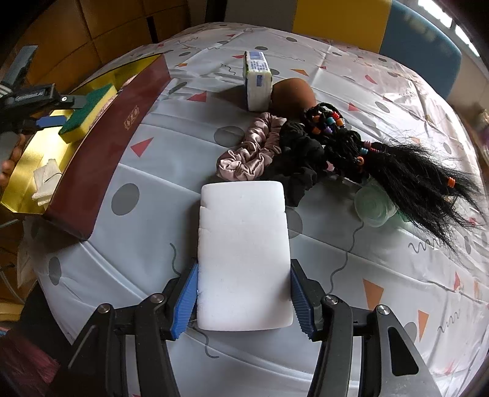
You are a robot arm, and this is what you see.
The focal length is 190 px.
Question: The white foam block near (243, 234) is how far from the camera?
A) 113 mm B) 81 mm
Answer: A

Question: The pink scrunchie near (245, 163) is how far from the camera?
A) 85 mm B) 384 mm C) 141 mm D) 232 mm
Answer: C

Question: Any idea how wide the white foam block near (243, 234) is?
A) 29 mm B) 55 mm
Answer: B

